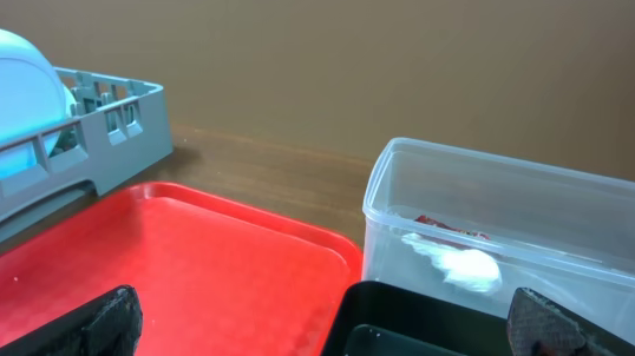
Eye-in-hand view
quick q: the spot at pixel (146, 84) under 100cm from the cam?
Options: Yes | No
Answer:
Yes
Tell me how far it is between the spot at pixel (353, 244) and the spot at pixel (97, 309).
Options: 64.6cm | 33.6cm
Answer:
33.6cm
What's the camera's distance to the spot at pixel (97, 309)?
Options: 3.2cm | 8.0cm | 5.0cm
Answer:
8.0cm
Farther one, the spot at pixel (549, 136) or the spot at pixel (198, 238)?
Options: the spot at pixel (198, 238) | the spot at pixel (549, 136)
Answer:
the spot at pixel (549, 136)
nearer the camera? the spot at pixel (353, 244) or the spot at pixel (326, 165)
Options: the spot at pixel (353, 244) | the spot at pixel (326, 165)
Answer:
the spot at pixel (353, 244)
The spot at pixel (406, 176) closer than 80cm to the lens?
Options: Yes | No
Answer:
Yes
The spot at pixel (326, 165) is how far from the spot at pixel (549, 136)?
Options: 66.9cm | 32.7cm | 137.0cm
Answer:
32.7cm
